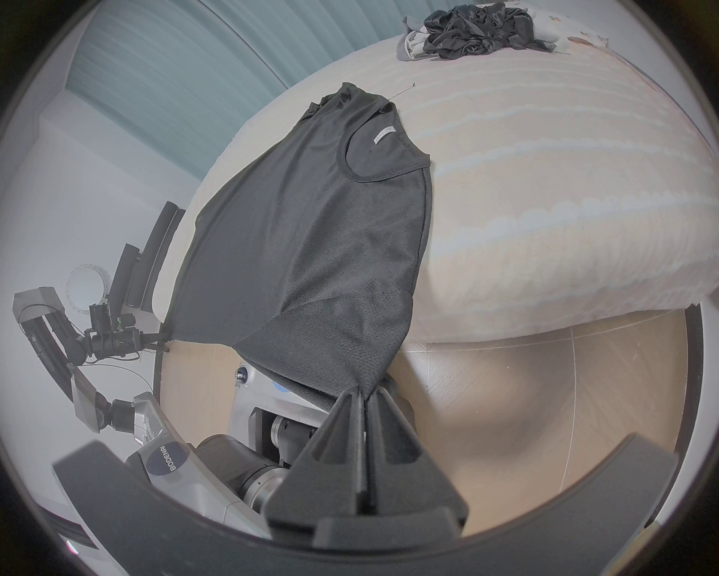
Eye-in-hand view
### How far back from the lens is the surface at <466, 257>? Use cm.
13.7 centimetres.

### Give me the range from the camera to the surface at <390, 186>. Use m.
0.172 metres.

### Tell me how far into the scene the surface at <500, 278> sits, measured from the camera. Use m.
0.133 metres.

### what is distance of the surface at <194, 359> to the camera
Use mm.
1131 millimetres.

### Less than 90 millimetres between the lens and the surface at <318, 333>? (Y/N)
N.

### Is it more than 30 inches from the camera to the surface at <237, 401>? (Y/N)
N.

